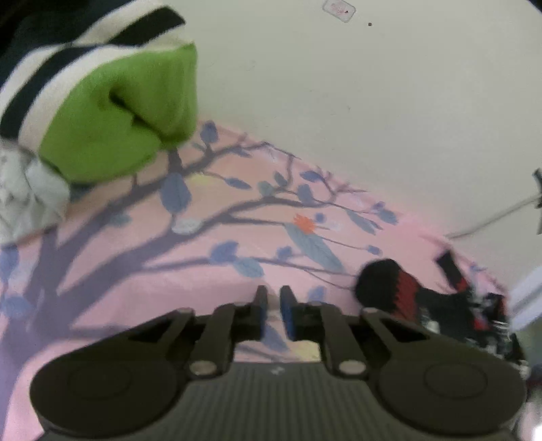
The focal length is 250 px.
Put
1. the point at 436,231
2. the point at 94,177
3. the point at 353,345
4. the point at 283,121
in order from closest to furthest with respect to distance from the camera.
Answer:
the point at 353,345 < the point at 94,177 < the point at 283,121 < the point at 436,231

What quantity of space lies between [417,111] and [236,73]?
0.780 ft

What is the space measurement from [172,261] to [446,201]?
404 millimetres

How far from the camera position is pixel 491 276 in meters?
0.417

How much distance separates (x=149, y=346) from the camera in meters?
0.064

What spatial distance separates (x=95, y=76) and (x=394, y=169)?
0.358 metres

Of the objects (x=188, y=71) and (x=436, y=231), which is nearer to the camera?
(x=188, y=71)

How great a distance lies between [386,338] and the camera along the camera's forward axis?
70 millimetres

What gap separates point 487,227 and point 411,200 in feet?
0.642

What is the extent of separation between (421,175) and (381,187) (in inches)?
2.62

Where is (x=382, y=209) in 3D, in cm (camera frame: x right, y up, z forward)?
(16.3, 3.6, 36.4)

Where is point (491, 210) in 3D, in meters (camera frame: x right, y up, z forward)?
(0.395, 0.041, 0.335)

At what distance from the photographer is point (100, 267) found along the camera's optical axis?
0.130 metres

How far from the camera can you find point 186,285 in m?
0.153

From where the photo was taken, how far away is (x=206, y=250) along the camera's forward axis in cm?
17.9

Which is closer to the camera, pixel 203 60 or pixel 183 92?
pixel 183 92

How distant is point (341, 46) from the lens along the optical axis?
0.747 feet

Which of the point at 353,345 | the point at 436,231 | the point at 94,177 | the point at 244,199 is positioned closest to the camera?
the point at 353,345

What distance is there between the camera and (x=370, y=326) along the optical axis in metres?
0.079

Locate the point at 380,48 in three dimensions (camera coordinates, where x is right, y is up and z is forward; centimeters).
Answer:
(12.3, 21.8, 21.9)

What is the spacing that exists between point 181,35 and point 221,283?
0.573 ft

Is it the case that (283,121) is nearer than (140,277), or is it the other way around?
(140,277)

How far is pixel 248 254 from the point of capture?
195 mm
